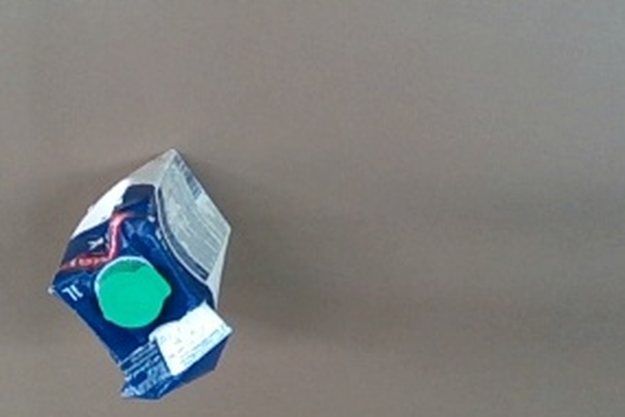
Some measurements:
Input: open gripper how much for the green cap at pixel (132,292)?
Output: 3.3 cm
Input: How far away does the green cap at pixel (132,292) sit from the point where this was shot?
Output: 39.8 cm
